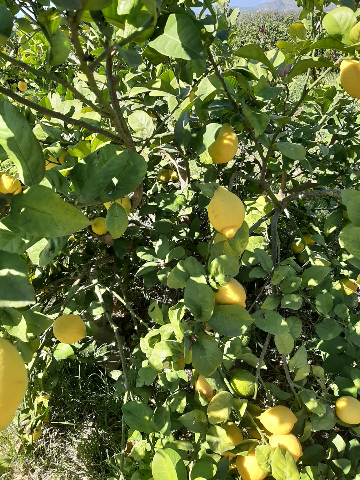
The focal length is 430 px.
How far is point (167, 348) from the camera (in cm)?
79.5
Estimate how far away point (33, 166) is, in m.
0.635
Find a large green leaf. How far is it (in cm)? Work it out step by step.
Location: (45, 213)
Opposite edges: (11, 204), (87, 225)
Span in pixels = √((87 − 11)² + (225 − 204)²) = 79 px
Real span ≈ 10.6 cm
Distance = focal length × real span ÷ span in pixels = 430 × 10.6 ÷ 79 = 57.7 cm
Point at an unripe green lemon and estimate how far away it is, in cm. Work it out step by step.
Location: (242, 382)
Opposite edges: (235, 369), (249, 396)
Span in pixels = √((249 − 235)² + (396 − 369)²) = 30 px
Real span ≈ 6.2 cm
Distance = focal length × real span ÷ span in pixels = 430 × 6.2 ÷ 30 = 88.9 cm
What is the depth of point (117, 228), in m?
0.833
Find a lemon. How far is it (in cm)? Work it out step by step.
Location: (225, 212)
Opposite edges: (220, 187), (231, 238)
Span in pixels = √((231 − 220)² + (238 − 187)²) = 52 px
Real span ≈ 9.9 cm
Distance = focal length × real span ÷ span in pixels = 430 × 9.9 ÷ 52 = 81.9 cm
